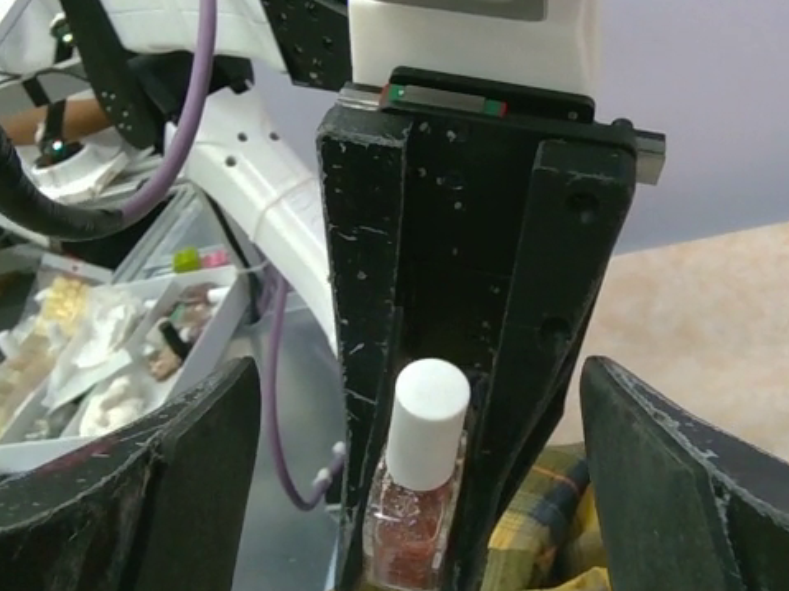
Q: Would the white cap at <429, 392> be narrow enough for fingers opened to 3 centimeters? Return a boolean.
A: true
Q: Fingers open to 0.9 centimeters. Is the bottle at <414, 488> too wide for them? Return a boolean.
A: true
Q: Express, in the camera's frame, the shift needed to bring the bottle at <414, 488> to the location of the white cap at <429, 392>: left/right, up/down, forward/back. (in centimeters) Count left and down and forward as positive.
A: [-0.4, -2.4, -1.6]
